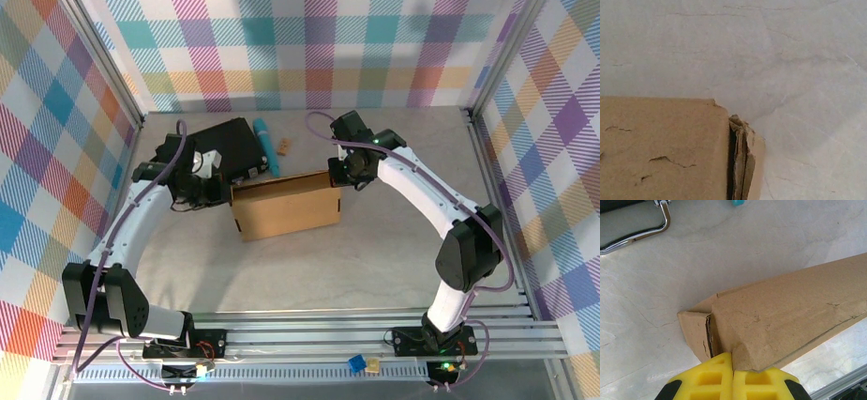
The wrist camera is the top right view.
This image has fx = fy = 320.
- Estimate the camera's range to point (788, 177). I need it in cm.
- 25.6 centimeters.
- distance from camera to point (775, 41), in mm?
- 258 millimeters.
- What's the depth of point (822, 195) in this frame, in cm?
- 25.3 centimeters.
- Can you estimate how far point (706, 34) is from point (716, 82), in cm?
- 4.0 centimeters.
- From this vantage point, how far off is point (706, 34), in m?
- 0.265 meters.
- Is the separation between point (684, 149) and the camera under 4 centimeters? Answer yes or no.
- No.
